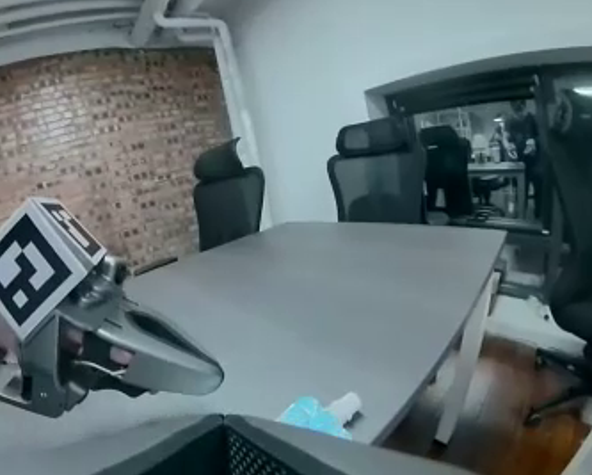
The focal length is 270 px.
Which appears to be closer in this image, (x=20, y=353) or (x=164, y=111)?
(x=20, y=353)

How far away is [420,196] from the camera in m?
1.310

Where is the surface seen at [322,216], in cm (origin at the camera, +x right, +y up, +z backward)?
(19.4, 15.5, -199.6)

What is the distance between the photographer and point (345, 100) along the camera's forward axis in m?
1.643

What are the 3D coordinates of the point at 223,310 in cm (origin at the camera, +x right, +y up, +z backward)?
(-12.3, -12.5, -43.6)

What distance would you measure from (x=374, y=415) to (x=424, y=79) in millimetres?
1678

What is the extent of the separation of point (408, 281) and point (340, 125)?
4.883 feet

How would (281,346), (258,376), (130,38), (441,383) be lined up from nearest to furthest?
1. (258,376)
2. (281,346)
3. (441,383)
4. (130,38)

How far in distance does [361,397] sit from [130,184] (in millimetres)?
2147

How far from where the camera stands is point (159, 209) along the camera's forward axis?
6.508 ft

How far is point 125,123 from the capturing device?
1.762 metres

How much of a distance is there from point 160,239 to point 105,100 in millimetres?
1210

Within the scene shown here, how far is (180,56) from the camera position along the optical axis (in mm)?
2070

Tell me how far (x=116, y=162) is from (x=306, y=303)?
2005mm

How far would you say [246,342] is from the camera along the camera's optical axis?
33.6cm

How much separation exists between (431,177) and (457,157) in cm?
35.7

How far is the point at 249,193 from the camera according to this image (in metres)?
1.143

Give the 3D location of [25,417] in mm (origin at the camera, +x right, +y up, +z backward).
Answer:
(-327, -222, -175)

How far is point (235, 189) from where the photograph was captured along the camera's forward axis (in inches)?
46.92

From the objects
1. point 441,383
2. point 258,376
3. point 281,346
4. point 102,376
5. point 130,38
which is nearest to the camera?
point 102,376

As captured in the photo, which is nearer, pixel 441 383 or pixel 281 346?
pixel 281 346

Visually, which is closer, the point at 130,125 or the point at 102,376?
the point at 102,376

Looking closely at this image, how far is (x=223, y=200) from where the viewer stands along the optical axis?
1.241 meters
